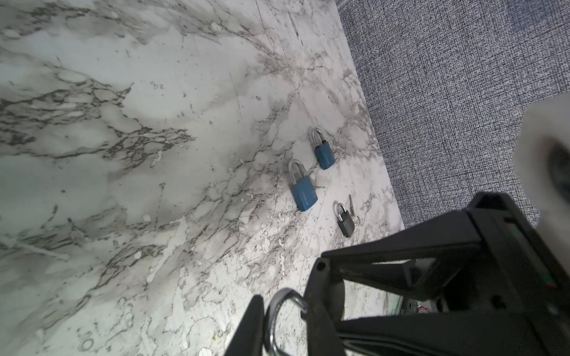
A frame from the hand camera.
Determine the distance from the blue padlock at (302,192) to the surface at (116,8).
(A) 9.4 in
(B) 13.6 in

A

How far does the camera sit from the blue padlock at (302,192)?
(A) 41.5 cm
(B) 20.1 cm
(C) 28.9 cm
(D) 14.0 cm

C

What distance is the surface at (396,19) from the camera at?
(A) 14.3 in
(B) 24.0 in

B

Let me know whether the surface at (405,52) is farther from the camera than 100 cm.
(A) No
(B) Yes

A

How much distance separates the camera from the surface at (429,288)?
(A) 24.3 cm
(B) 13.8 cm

B

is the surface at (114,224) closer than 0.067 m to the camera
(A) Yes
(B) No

B

